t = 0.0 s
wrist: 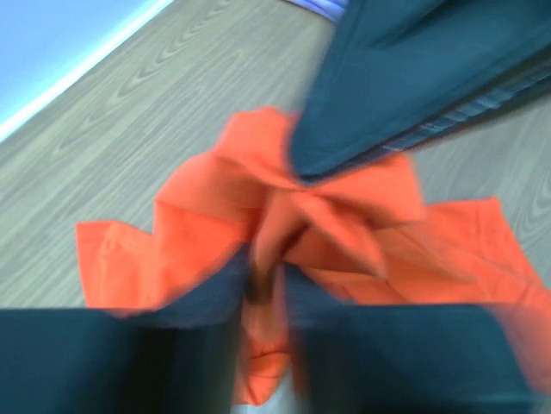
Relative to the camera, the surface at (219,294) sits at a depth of 88 millimeters.
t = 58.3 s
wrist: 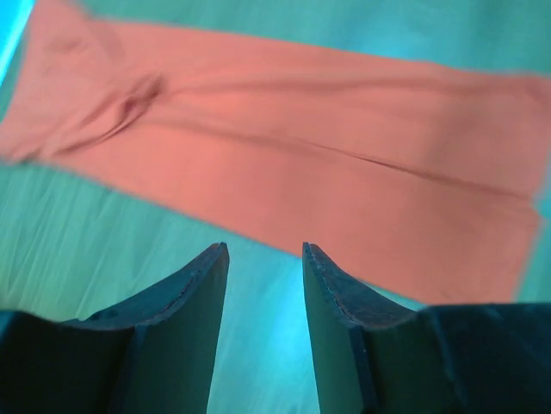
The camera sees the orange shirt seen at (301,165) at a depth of 331 millimeters.
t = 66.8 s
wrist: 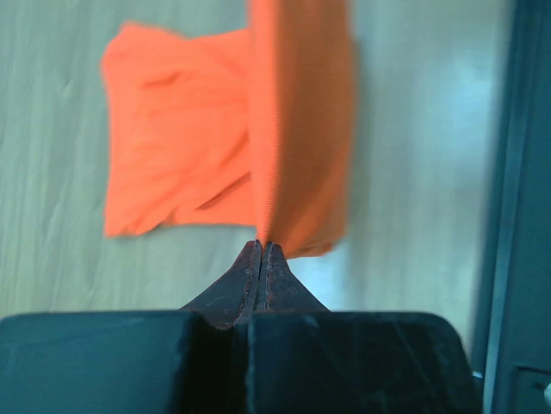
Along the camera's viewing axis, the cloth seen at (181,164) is 354 millimeters out.
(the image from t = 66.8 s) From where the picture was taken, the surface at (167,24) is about 366 millimeters away.
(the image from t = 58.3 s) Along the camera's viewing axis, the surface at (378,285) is 305 millimeters out.
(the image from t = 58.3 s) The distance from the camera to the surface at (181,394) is 80 millimeters.
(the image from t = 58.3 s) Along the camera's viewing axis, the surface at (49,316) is 383 millimeters out.
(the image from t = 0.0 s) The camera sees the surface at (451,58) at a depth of 71 millimeters.
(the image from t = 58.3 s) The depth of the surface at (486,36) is 304 millimeters.
